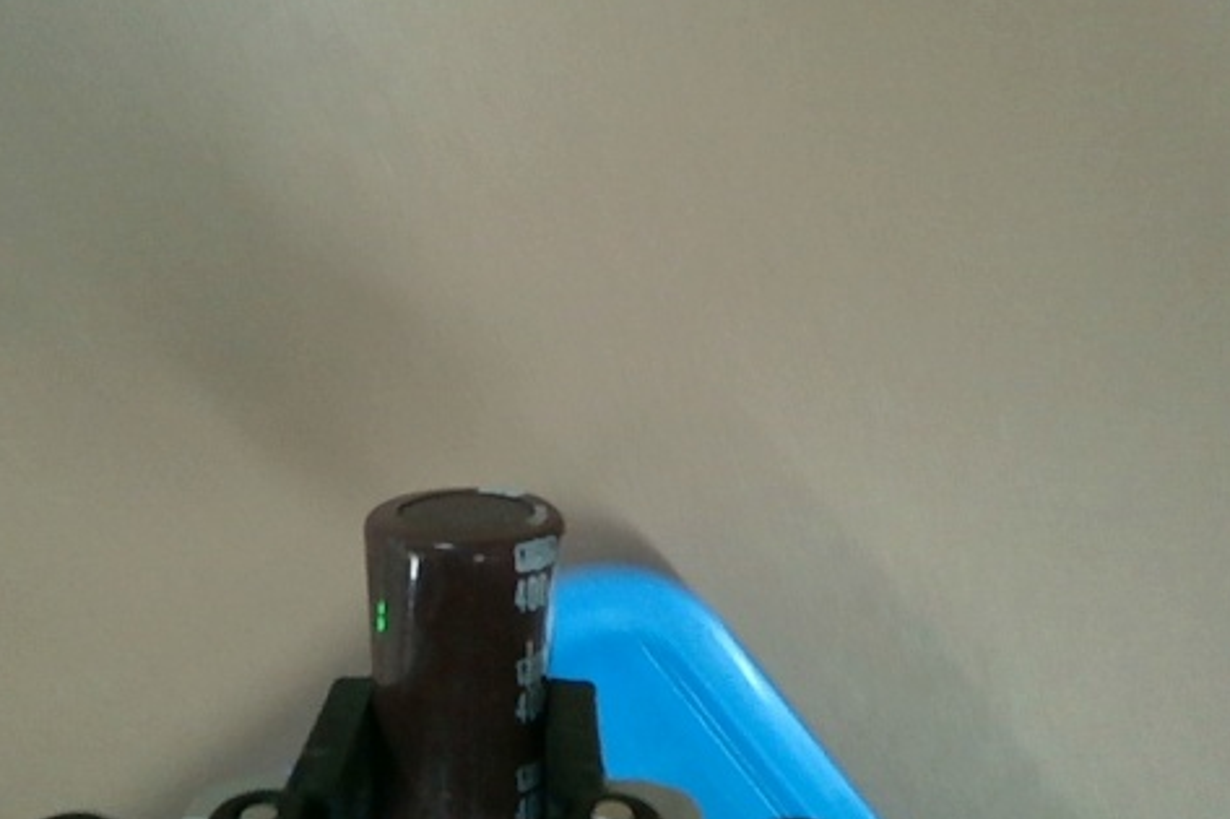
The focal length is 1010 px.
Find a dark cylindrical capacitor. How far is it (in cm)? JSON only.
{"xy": [458, 562], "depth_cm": 13.9}
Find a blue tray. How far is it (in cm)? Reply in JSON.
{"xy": [698, 721], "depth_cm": 29.0}
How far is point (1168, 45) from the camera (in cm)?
27.2
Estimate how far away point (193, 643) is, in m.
0.30
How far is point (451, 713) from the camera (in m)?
0.14
